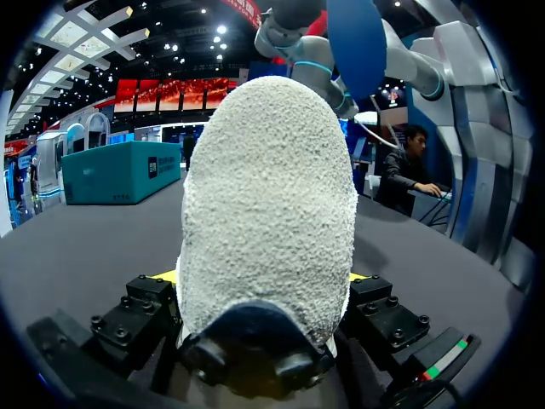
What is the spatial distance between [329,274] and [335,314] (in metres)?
0.02

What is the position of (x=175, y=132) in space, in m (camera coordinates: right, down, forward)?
(-2.625, -2.061, 4.442)

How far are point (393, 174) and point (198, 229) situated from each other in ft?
4.69

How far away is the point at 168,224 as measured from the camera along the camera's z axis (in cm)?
24.9

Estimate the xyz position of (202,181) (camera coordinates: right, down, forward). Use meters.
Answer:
(-0.020, -0.007, 0.054)

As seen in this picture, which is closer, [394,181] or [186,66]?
[394,181]

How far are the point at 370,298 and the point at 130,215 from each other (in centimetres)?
36.3

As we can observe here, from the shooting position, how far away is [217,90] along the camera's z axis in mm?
4619

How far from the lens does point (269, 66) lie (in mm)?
1958

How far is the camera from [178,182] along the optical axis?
0.58 meters

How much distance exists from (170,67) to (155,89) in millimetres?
820

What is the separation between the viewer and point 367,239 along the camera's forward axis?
228 millimetres

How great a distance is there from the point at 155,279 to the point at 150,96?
245.70 inches

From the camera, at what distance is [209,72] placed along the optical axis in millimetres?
4137

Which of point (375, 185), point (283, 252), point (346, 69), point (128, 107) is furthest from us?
point (128, 107)

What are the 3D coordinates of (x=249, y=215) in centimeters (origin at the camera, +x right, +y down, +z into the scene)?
(-0.5, 0.3, 5.1)

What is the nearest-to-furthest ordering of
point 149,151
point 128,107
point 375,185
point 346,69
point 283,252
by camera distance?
point 283,252 < point 346,69 < point 149,151 < point 375,185 < point 128,107

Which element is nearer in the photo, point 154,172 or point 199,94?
point 154,172

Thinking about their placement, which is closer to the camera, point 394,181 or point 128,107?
point 394,181

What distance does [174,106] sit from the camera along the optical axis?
4341 mm

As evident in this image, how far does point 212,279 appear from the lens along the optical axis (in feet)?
0.16

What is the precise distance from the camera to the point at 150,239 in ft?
0.65

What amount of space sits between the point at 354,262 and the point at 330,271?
151mm
